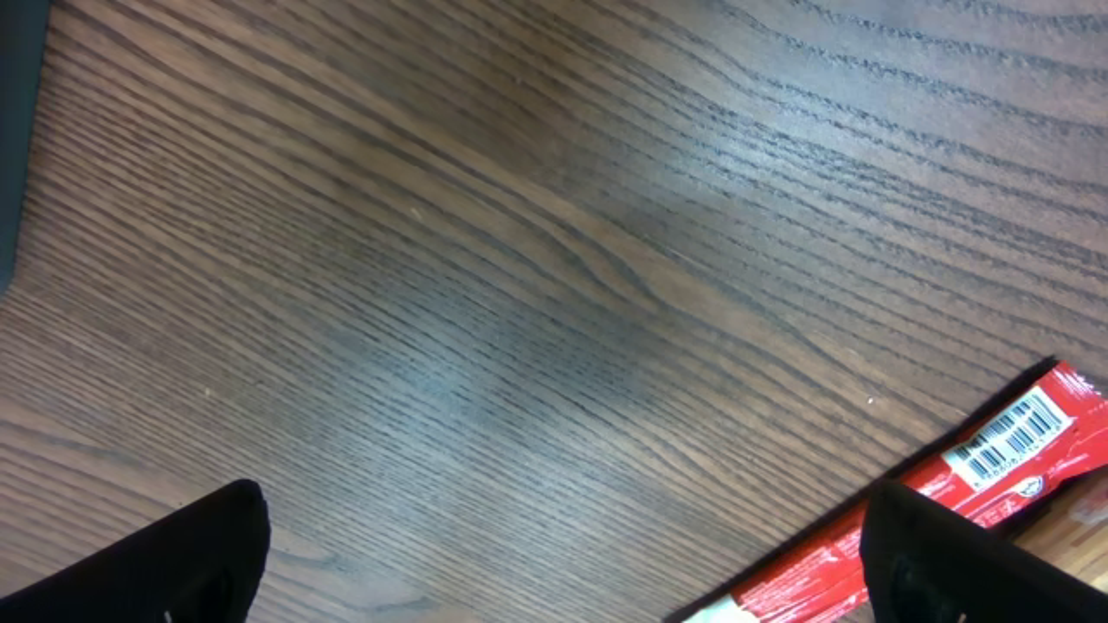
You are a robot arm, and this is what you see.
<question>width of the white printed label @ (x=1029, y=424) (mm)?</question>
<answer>Approximately 15 millimeters.</answer>
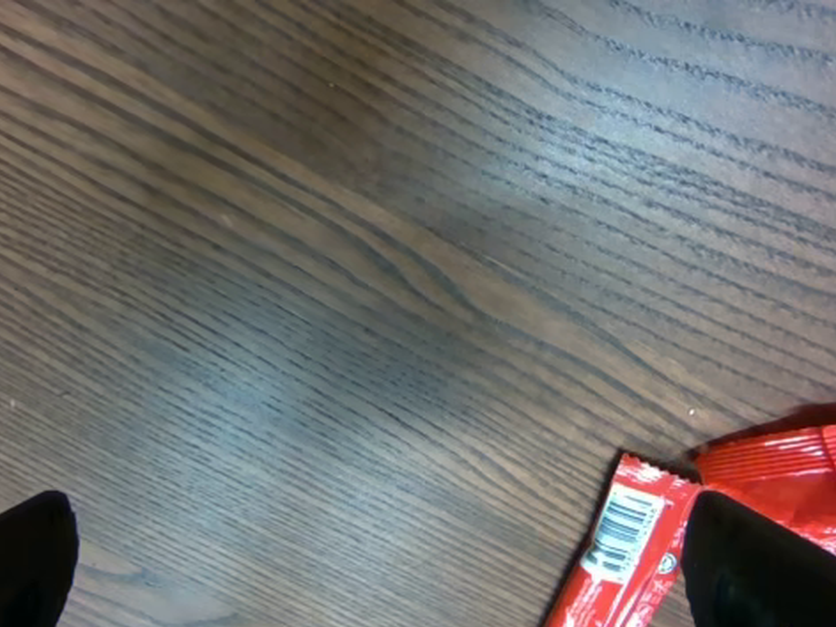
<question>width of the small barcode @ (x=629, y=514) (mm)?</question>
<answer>Approximately 17 millimeters.</answer>
